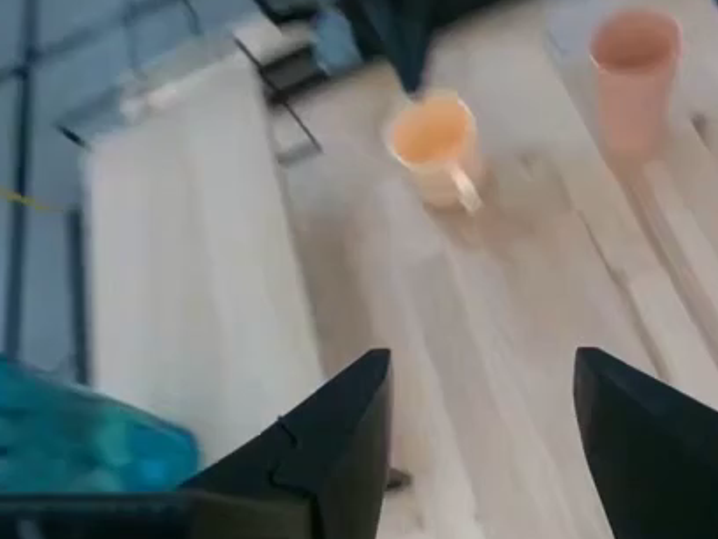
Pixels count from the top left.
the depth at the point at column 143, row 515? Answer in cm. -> 3.7 centimeters.
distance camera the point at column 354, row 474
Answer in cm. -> 7.5 centimeters.
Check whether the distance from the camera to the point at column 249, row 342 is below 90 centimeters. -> Yes.
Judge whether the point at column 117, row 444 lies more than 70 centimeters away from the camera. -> No.
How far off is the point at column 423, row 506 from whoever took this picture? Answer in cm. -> 49.4 centimeters.
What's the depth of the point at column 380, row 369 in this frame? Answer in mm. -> 95 millimeters.
